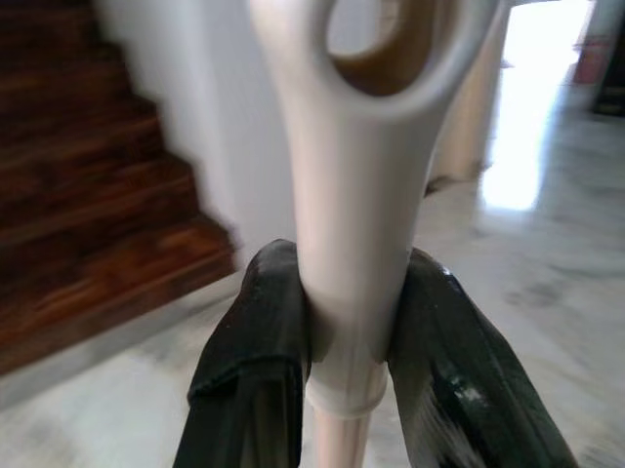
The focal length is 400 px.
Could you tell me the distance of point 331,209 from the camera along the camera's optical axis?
0.063m

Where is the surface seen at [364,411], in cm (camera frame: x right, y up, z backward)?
(1.4, -4.9, -10.8)

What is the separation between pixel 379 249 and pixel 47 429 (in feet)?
3.773

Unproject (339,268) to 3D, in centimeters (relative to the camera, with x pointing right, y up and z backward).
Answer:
(0.4, -0.7, -6.9)

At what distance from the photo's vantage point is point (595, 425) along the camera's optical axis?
869mm

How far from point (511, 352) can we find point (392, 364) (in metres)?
0.025

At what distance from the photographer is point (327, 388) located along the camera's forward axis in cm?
9.7

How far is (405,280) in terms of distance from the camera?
0.077 meters

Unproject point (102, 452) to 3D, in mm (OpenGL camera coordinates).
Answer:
(-466, -490, -874)

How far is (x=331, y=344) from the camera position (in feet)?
0.273

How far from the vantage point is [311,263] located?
7.2cm

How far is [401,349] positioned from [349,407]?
40 mm

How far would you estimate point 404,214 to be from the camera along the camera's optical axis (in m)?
0.065

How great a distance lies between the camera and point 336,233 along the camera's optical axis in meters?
0.065

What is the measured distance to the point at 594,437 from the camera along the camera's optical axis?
0.854m

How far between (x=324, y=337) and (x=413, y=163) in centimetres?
4.1
